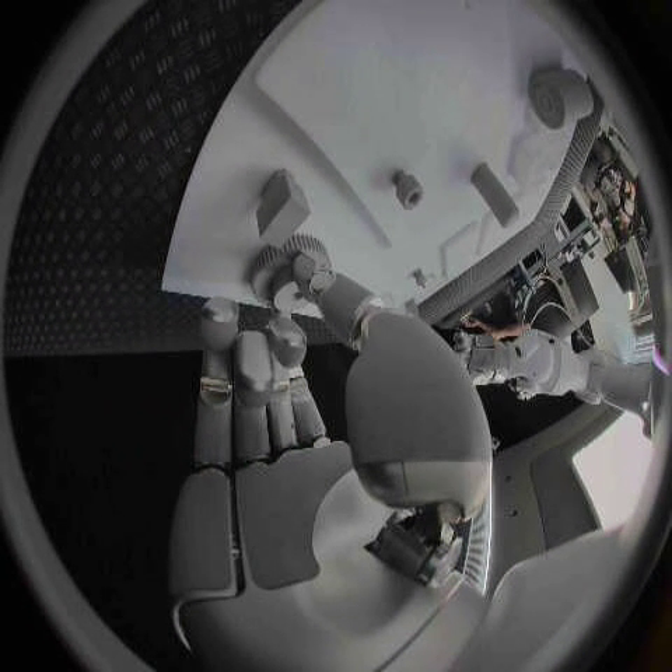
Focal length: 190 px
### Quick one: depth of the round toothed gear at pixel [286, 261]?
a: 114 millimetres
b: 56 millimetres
a: 114 millimetres

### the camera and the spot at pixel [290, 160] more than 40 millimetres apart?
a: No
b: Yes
b: Yes

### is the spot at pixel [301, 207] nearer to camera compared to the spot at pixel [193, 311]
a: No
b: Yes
b: Yes

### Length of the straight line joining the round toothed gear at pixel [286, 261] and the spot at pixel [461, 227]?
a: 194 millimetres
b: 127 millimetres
a: 194 millimetres

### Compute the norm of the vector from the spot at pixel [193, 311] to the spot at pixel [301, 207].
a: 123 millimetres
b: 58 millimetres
a: 123 millimetres

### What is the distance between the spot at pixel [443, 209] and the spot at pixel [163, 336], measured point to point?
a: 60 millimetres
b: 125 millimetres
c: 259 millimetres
c: 259 millimetres

